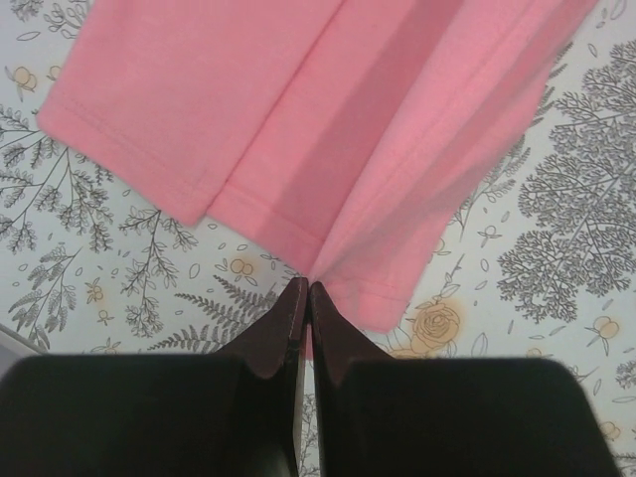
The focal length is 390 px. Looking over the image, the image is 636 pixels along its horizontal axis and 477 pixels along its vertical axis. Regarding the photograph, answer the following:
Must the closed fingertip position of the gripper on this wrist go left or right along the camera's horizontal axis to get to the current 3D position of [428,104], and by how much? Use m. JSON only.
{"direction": "right", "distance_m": 0.044}

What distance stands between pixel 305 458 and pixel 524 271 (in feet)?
0.57

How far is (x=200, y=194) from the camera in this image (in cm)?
22.0

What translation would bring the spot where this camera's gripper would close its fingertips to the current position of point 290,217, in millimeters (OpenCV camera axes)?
(-10, -32, 72)

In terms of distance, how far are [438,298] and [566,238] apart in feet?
0.26

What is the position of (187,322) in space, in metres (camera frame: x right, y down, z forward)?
(-0.077, 0.050, 0.243)

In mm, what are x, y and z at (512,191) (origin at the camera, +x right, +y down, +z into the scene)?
(111, -28, 212)

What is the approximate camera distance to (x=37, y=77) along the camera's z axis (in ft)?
0.71

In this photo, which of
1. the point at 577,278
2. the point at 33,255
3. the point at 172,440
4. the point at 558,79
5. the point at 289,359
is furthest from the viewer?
the point at 33,255

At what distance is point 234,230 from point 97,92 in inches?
4.16

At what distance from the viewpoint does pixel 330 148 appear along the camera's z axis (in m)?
0.21

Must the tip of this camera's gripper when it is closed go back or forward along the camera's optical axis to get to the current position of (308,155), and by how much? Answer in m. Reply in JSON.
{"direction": "forward", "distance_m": 0.066}

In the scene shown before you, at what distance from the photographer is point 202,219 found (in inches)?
8.98

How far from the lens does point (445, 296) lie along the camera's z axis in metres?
0.23

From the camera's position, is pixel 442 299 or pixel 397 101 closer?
pixel 397 101

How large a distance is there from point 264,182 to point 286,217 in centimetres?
2.3

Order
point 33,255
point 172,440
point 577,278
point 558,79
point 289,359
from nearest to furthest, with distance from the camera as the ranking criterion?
point 172,440
point 289,359
point 558,79
point 577,278
point 33,255

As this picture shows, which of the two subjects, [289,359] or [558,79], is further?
[558,79]

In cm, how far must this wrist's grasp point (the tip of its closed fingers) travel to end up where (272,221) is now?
8.2

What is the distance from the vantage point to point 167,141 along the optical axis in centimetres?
21.7

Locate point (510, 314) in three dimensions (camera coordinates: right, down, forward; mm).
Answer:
(117, 42, 227)

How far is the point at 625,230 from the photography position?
0.695ft

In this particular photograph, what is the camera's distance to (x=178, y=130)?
21.6cm

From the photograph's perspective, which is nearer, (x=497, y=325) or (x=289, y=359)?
(x=289, y=359)

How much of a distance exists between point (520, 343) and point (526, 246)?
59 mm

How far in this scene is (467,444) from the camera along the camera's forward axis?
1.14 inches

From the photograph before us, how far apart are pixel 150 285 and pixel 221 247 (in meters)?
0.05
